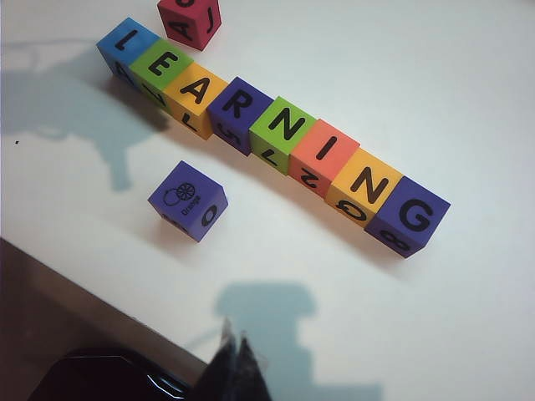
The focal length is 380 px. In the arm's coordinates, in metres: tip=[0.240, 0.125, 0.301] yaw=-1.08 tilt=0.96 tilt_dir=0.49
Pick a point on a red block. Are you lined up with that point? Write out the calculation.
Red block: at (192, 21)
Going straight down, the gripper lands at: (263, 361)
Offset right in the picture ~ -0.090 m
Offset up in the picture ~ 0.359 m
Picture right, in the arm's axes = (cos(yaw), sin(yaw)) = (cos(-1.08), sin(-1.08)) = (0.471, -0.882)
Picture up, in the arm's axes = (-sin(yaw), cos(yaw)) = (0.882, 0.471)
Move = offset right * picture right + offset up * picture up = -0.090 * (0.471, -0.882) + 0.359 * (0.882, 0.471) = (0.274, 0.248) m
Goal = tip + move = (0.240, 0.125) + (0.274, 0.248) = (0.514, 0.373) m
Length of the move = sqrt(0.274**2 + 0.248**2) = 0.370 m
Lined up (within 0.02 m)? 0.370 >= 0.02, so no
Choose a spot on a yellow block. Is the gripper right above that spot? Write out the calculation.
Yellow block: at (366, 180)
Going straight down, the gripper lands at: (263, 361)
Offset right in the picture ~ 0.098 m
Offset up in the picture ~ 0.164 m
Picture right, in the arm's axes = (cos(yaw), sin(yaw)) = (cos(-1.08), sin(-1.08)) = (0.471, -0.882)
Picture up, in the arm's axes = (-sin(yaw), cos(yaw)) = (0.882, 0.471)
Move = offset right * picture right + offset up * picture up = 0.098 * (0.471, -0.882) + 0.164 * (0.882, 0.471) = (0.191, -0.009) m
Goal = tip + move = (0.240, 0.125) + (0.191, -0.009) = (0.431, 0.116) m
Length of the move = sqrt(0.191**2 + (-0.009)**2) = 0.191 m
Lined up (within 0.02 m)? 0.191 >= 0.02, so no
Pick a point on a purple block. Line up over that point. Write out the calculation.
Purple block: at (405, 221)
Going straight down, the gripper lands at: (263, 361)
Offset right in the picture ~ 0.131 m
Offset up in the picture ~ 0.123 m
Picture right, in the arm's axes = (cos(yaw), sin(yaw)) = (cos(-1.08), sin(-1.08)) = (0.471, -0.882)
Picture up, in the arm's axes = (-sin(yaw), cos(yaw)) = (0.882, 0.471)
Move = offset right * picture right + offset up * picture up = 0.131 * (0.471, -0.882) + 0.123 * (0.882, 0.471) = (0.170, -0.058) m
Goal = tip + move = (0.240, 0.125) + (0.170, -0.058) = (0.410, 0.067) m
Length of the move = sqrt(0.170**2 + (-0.058)**2) = 0.180 m
Lined up before the move (within 0.02 m)? 0.180 >= 0.02, so no
